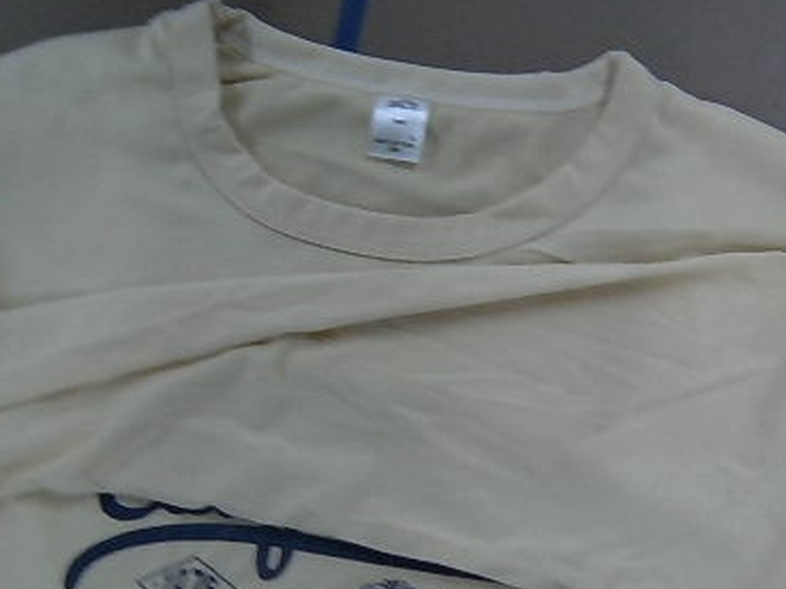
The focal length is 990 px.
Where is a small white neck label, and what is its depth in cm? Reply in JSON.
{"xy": [399, 131], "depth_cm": 39.0}
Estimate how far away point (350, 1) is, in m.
0.399
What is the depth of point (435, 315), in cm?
38.2
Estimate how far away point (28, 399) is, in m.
0.378
